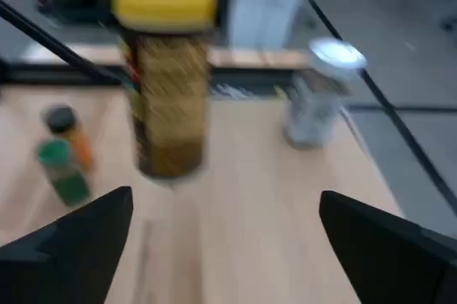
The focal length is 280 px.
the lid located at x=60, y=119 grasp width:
4 cm
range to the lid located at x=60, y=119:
39 cm
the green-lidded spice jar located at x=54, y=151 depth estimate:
35 cm
